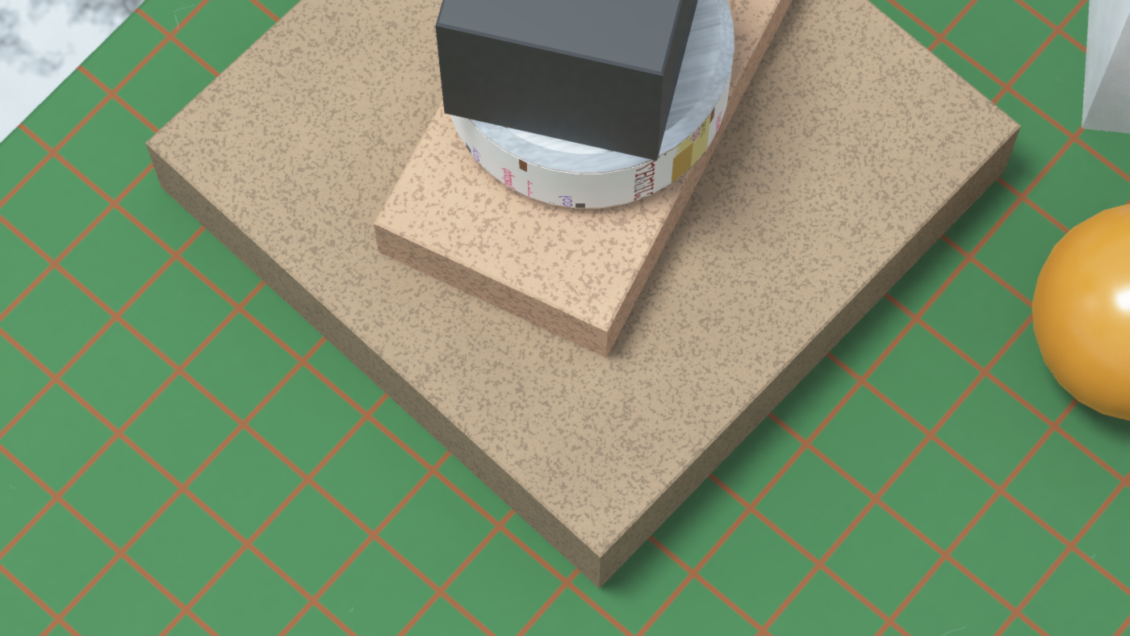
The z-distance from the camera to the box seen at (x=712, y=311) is 84.7 centimeters.
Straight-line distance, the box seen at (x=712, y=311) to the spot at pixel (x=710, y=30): 8.7 centimeters.
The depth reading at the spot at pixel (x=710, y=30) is 81.4 centimeters.
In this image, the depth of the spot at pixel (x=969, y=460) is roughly 86.9 centimeters.
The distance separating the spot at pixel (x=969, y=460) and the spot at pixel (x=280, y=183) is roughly 22.8 centimeters.
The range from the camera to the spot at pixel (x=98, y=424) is 87.4 centimeters.
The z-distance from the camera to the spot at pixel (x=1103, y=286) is 82.8 centimeters.
